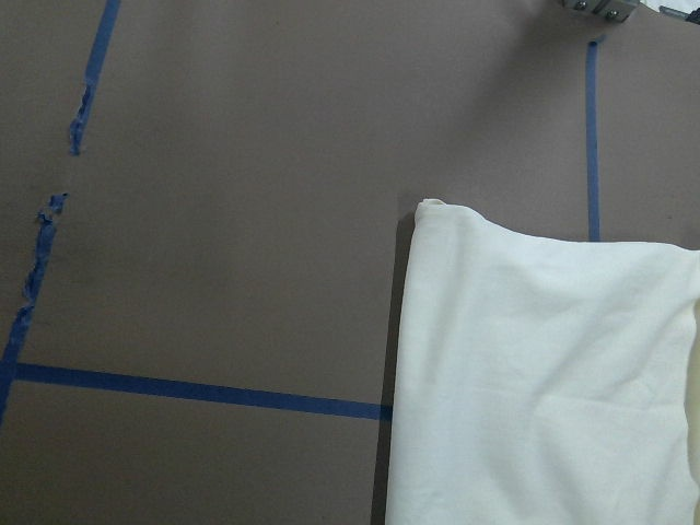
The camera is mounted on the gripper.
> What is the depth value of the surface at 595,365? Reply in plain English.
Close to 37.9 cm.
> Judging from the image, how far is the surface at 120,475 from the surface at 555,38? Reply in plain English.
About 48.4 cm, straight-line.
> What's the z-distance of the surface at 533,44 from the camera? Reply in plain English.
Its depth is about 44.9 cm.
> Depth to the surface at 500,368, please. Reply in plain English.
The surface at 500,368 sits about 36.2 cm away.
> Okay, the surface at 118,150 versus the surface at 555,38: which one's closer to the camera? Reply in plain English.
The surface at 118,150 is in front.
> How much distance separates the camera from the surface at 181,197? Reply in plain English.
Looks like 35.0 cm.
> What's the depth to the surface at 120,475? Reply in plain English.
The surface at 120,475 sits about 30.1 cm away.
